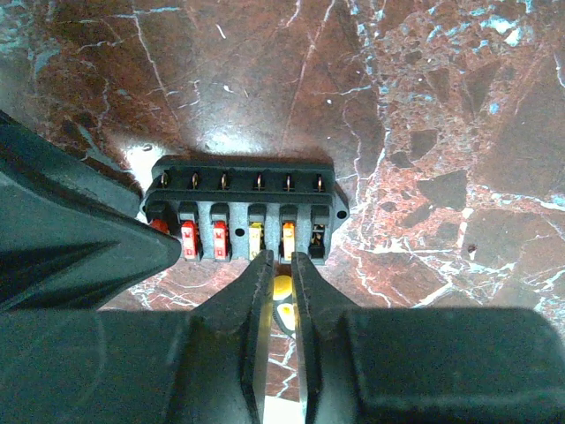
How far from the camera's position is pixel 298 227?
0.166 meters

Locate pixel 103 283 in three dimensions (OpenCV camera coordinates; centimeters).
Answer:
(-7.3, 2.8, 13.9)

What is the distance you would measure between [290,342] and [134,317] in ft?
0.772

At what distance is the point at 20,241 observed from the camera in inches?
4.25

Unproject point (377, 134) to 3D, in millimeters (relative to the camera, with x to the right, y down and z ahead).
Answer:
(46, -39, 170)

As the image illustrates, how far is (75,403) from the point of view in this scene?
2.9cm

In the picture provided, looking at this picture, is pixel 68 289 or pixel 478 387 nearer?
pixel 478 387

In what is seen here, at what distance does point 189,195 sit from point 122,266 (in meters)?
0.043

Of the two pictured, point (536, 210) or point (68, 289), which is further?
point (536, 210)

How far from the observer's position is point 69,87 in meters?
0.160

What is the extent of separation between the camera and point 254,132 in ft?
0.561

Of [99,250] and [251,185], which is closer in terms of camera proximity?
[99,250]

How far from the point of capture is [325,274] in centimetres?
21.8

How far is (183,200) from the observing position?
162 mm

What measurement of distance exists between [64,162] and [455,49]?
0.591 feet

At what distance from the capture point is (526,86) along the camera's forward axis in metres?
0.158

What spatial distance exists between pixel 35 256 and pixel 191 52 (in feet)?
0.335

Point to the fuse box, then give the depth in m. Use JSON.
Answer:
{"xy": [243, 205], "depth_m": 0.161}
